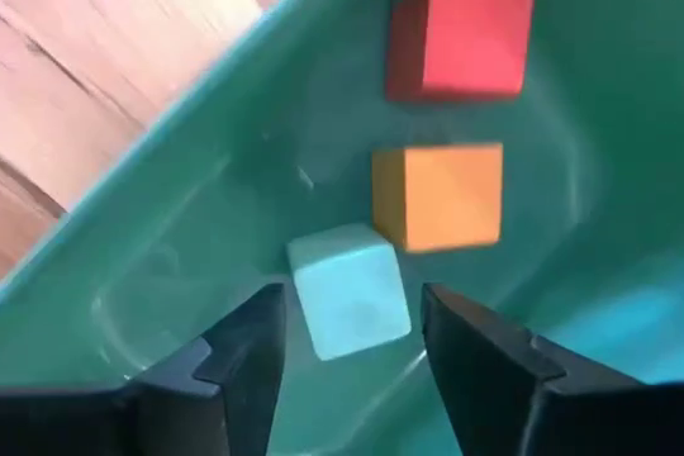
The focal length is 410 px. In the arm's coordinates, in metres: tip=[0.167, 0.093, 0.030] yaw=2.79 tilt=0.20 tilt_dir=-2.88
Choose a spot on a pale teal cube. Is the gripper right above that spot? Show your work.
Pale teal cube: at (347, 308)
Where the gripper would land: (351, 285)
Error right in the image ≈ -0.001 m
Error up in the image ≈ -0.007 m
Image right, in the arm's axes = (cos(yaw), sin(yaw)) = (cos(2.79), sin(2.79)) = (-0.939, 0.344)
Image up, in the arm's axes = (-sin(yaw), cos(yaw)) = (-0.344, -0.939)
Move = error right * image right + error up * image up = -0.001 * (-0.939, 0.344) + (-0.007) * (-0.344, -0.939) = (0.003, 0.006) m
New position = tip + move = (0.167, 0.093) + (0.003, 0.006) = (0.170, 0.099) m
Length of the move = sqrt(0.003^2 + 0.006^2) = 0.007 m
Lined up (within 0.02 m)? 0.007 < 0.02, so yes
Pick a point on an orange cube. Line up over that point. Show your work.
Orange cube: at (438, 196)
Where the gripper would land: (351, 285)
Error right in the image ≈ 0.027 m
Error up in the image ≈ 0.024 m
Image right, in the arm's axes = (cos(yaw), sin(yaw)) = (cos(2.79), sin(2.79)) = (-0.939, 0.344)
Image up, in the arm's axes = (-sin(yaw), cos(yaw)) = (-0.344, -0.939)
Move = error right * image right + error up * image up = 0.027 * (-0.939, 0.344) + 0.024 * (-0.344, -0.939) = (-0.034, -0.013) m
New position = tip + move = (0.167, 0.093) + (-0.034, -0.013) = (0.133, 0.080) m
Length of the move = sqrt((-0.034)^2 + (-0.013)^2) = 0.036 m
Already lined up (within 0.02 m)? 0.036 >= 0.02, so no
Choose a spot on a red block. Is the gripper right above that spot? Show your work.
Red block: at (457, 48)
Where the gripper would land: (351, 285)
Error right in the image ≈ 0.028 m
Error up in the image ≈ 0.065 m
Image right, in the arm's axes = (cos(yaw), sin(yaw)) = (cos(2.79), sin(2.79)) = (-0.939, 0.344)
Image up, in the arm's axes = (-sin(yaw), cos(yaw)) = (-0.344, -0.939)
Move = error right * image right + error up * image up = 0.028 * (-0.939, 0.344) + 0.065 * (-0.344, -0.939) = (-0.049, -0.051) m
New position = tip + move = (0.167, 0.093) + (-0.049, -0.051) = (0.118, 0.042) m
Length of the move = sqrt((-0.049)^2 + (-0.051)^2) = 0.071 m
Lined up (within 0.02 m)? 0.071 >= 0.02, so no
